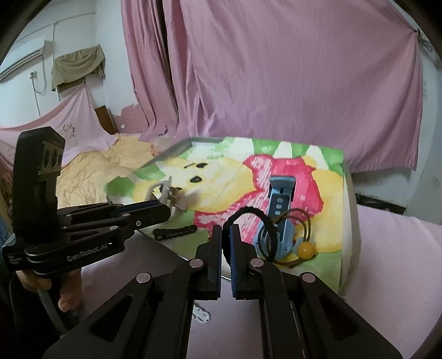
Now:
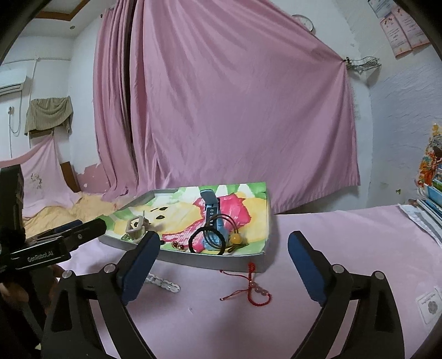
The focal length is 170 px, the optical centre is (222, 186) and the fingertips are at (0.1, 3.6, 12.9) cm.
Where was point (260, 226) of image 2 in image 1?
[334, 221]
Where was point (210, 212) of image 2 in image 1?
[276, 203]
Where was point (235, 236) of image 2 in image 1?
[306, 246]
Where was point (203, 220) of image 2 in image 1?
[256, 195]
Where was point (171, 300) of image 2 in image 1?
[195, 333]
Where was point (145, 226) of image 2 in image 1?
[172, 201]
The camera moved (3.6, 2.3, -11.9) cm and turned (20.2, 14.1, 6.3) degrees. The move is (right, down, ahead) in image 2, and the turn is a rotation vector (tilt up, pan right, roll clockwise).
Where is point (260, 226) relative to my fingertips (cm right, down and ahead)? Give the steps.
Match in image 1: (334, 221)
Lens distortion: significant, but it mostly cancels in the depth
With the camera's turn undone = (334, 221) rotated by (-20.2, -14.1, -6.3) degrees = (297, 271)
Parallax in y = 271 - 226 = 45 px
Pixels from centre = 271 - 186 = 85 px
Depth = (focal length * move down - pixels from centre * move ahead) / parallax = (170 * 2.3 - 85 * (-11.9)) / 45 = (391 - (-1011.5)) / 45 = 1402.5 / 45 = 31.2 cm
Right of the camera: about 7.1 cm
Down from the camera: about 7.7 cm
From the fingertips = (right, down, depth) - fingertips = (7.1, 7.7, 31.2) - (0.1, 3.6, 12.9) = (7.0, 4.1, 18.3) cm
Would closing now pinch that exact spot? no
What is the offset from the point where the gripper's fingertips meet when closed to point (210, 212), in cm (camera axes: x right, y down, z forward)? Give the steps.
Match in image 1: (276, 203)
Lens distortion: small
With the camera's turn undone = (276, 203) rotated by (-20.2, -14.1, -6.3) degrees = (240, 262)
Parallax in y = 262 - 212 = 50 px
Pixels from centre = 262 - 186 = 76 px
Depth = (focal length * move down - pixels from centre * move ahead) / parallax = (170 * 2.3 - 76 * (-11.9)) / 50 = (391 - (-904.4)) / 50 = 1295.4 / 50 = 25.9 cm
Right of the camera = (x - centre x) * depth / focal length = (210 - 222) * 25.9 / 170 = -1.8 cm
Down from the camera = (y - centre y) * depth / focal length = (212 - 186) * 25.9 / 170 = 4.0 cm
From the fingertips = (right, down, depth) - fingertips = (-1.8, 4.0, 25.9) - (0.1, 3.6, 12.9) = (-1.9, 0.4, 13.0) cm
Would closing now pinch that exact spot? no
